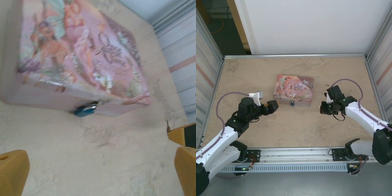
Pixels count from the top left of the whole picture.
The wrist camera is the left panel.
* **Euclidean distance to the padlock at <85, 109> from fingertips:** 0.158 meters
